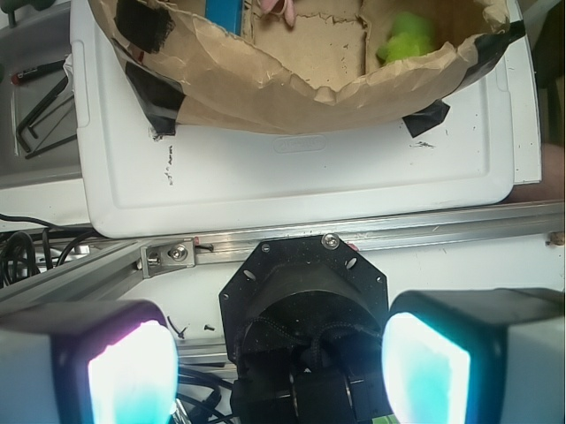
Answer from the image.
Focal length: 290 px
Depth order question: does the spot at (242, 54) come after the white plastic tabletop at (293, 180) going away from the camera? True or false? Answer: false
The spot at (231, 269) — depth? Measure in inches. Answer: 10.5 in
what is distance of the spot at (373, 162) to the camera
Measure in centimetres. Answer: 23.6 cm
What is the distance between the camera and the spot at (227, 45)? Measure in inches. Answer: 5.5 in
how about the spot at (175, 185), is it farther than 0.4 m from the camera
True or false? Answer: false
